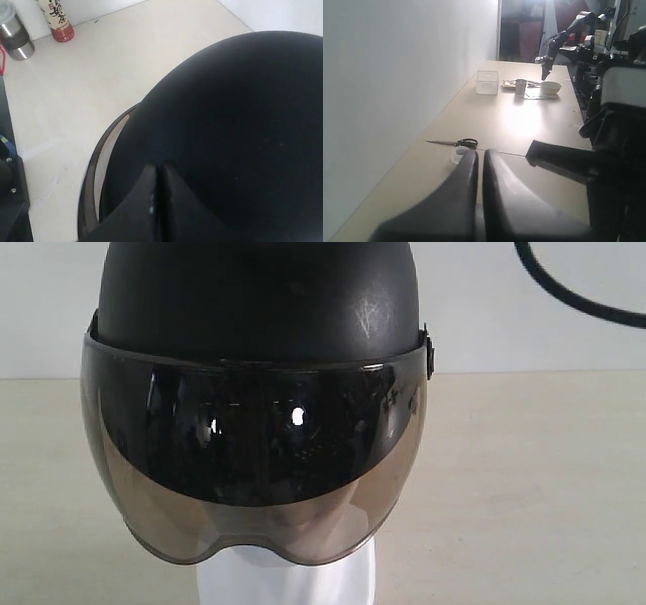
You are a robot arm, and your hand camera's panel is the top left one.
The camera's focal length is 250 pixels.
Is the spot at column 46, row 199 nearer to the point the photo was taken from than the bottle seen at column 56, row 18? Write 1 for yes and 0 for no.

1

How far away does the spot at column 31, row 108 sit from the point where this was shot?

about 65.4 cm

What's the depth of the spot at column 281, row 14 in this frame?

about 64.4 cm

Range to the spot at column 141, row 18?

about 86.1 cm

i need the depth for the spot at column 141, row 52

about 76.2 cm

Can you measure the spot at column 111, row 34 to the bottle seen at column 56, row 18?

about 16.7 cm

